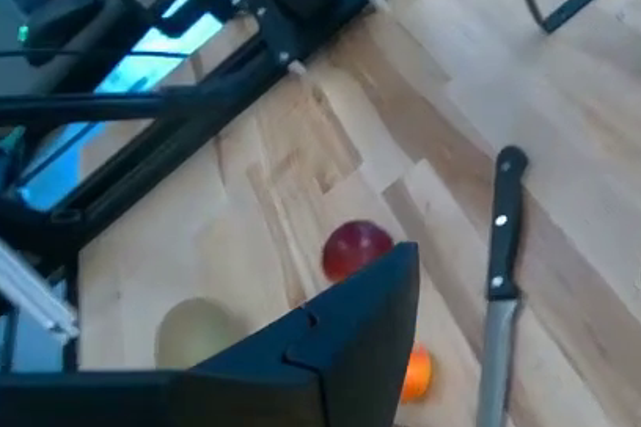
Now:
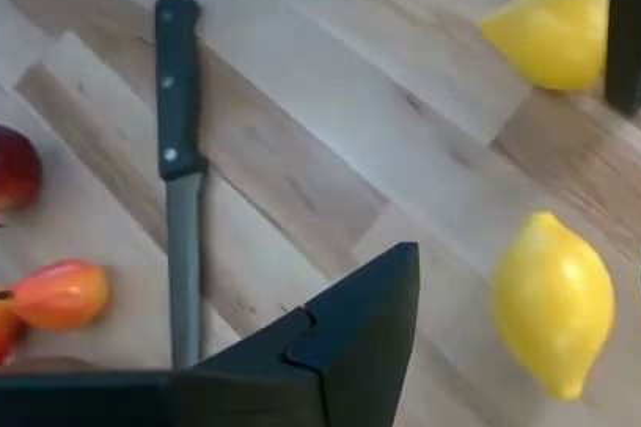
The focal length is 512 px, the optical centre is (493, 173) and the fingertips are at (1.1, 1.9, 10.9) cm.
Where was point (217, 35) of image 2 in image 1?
[539, 187]
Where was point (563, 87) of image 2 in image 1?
out of view
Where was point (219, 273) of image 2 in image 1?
[518, 391]
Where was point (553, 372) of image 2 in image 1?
out of view
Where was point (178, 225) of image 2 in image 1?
[492, 338]
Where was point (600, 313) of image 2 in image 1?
out of view
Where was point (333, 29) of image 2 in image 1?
[640, 202]
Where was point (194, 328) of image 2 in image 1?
out of view
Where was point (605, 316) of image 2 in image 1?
out of view
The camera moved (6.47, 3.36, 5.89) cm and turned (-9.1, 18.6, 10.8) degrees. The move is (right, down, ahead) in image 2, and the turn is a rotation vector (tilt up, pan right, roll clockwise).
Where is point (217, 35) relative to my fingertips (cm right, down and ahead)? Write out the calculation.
Same point in image 1: (539, 187)
Lens distortion: small
Without the rotation = (539, 187) rotated by (9.1, -18.6, -10.8) degrees = (365, 111)
Disparity in x = 365 − 217 = 148 px
Pixels from centre = 365 − 493 = -128 px
Depth = (focal length × move right − pixels from centre × move ahead) ÷ disparity = (512 × 6.47 − (-128) × 5.89) ÷ 148 = (3312.64 − (-753.92)) ÷ 148 = 4066.56 ÷ 148 = 27.5 cm
Right of the camera ≈ -15.0 cm
Down from the camera ≈ -7.5 cm
Offset = (right, down, depth) − fingertips = (-15.0, -7.5, 27.5) − (1.1, 1.9, 10.9) = (-16.1, -9.4, 16.6) cm
Would closing now pinch that exact spot? no
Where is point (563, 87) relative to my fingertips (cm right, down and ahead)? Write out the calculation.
Same point in image 1: out of view, so can't triangulate
Depth ≈ 21.1 cm
Right of the camera = (x − centre x) × depth ÷ focal length = (563 − 493) × 21.1 ÷ 512 = 2.9 cm
Down from the camera = (y − centre y) × depth ÷ focal length = (87 − 173) × 21.1 ÷ 512 = -3.5 cm
Offset = (right, down, depth) − fingertips = (2.9, -3.5, 21.1) − (1.1, 1.9, 10.9) = (1.8, -5.4, 10.2) cm
Would closing now pinch that exact spot? no
